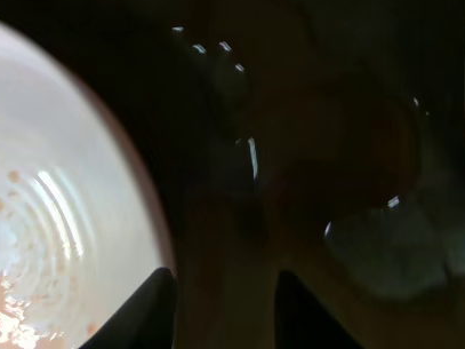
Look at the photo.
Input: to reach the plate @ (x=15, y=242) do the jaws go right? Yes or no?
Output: no
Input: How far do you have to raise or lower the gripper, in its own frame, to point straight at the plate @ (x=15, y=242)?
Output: Move the gripper 0.024 m down.
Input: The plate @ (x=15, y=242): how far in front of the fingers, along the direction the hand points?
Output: 0.047 m ahead.
